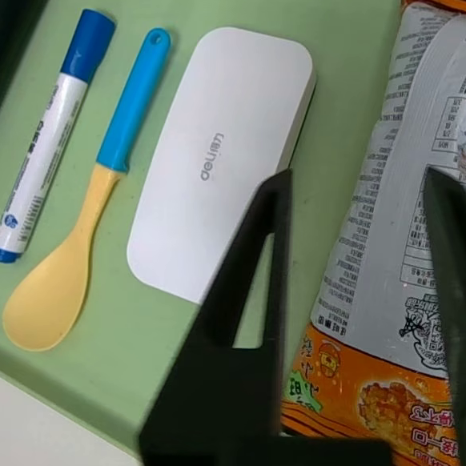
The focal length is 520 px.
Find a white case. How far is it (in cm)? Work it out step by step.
Position in the image: (217, 166)
Edge pixels: (172, 294), (265, 35)
Apparent size = √((265 − 172)² + (294 − 35)²) = 275 px
Physical size ≈ 12.9 cm
Depth = focal length × physical size / apparent size = 520 × 12.9 / 275 = 24.4 cm
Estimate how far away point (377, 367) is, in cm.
19.1
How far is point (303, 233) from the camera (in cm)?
25.8
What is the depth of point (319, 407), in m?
0.204
